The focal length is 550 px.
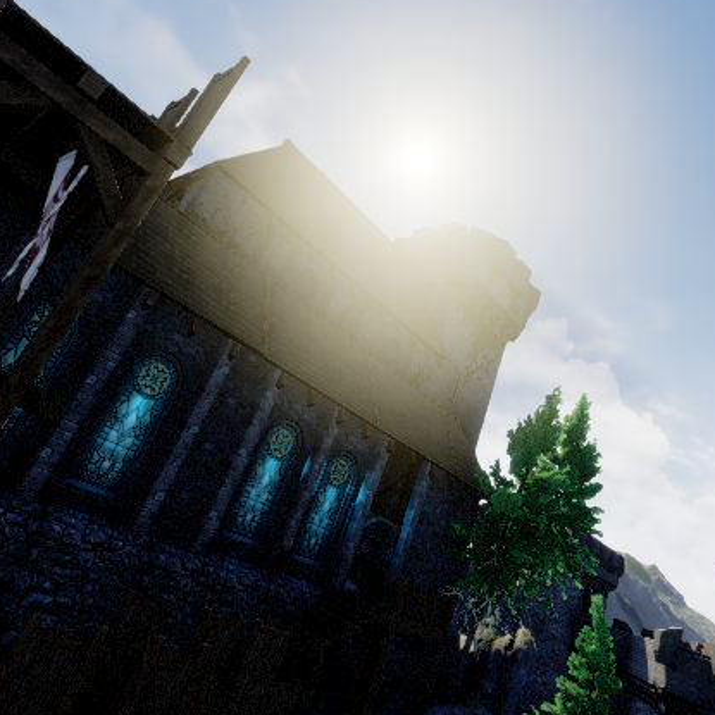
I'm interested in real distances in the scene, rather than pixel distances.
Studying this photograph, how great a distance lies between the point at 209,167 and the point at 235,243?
2.97 meters

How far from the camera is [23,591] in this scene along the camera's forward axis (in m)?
14.0

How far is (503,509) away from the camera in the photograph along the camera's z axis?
2308cm

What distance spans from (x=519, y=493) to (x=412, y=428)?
552 cm

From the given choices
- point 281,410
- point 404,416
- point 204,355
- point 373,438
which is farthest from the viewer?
point 404,416

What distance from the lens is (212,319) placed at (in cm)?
1712

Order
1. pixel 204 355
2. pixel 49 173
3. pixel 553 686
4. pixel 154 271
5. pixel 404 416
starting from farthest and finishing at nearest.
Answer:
pixel 553 686 > pixel 404 416 > pixel 204 355 > pixel 154 271 > pixel 49 173

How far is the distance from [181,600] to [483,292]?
22.3 meters

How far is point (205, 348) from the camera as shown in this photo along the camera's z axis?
1749cm

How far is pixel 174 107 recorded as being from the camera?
38.0 ft

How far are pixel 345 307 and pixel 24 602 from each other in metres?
15.2

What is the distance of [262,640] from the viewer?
47.0 ft

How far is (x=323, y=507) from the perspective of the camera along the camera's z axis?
2095cm

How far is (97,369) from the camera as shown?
15.0 meters

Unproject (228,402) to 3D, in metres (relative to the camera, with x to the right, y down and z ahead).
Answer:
(-3.98, 1.34, 18.08)

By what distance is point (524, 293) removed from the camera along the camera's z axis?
34913mm

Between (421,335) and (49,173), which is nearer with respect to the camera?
(49,173)

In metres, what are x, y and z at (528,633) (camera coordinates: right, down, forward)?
(8.18, 12.95, 26.72)

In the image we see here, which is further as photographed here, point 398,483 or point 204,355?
point 398,483

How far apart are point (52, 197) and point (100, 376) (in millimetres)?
5881

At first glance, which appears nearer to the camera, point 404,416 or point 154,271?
point 154,271

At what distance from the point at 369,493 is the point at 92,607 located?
32.3ft

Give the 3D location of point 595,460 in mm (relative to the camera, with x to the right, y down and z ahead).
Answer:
(12696, 5449, 28797)
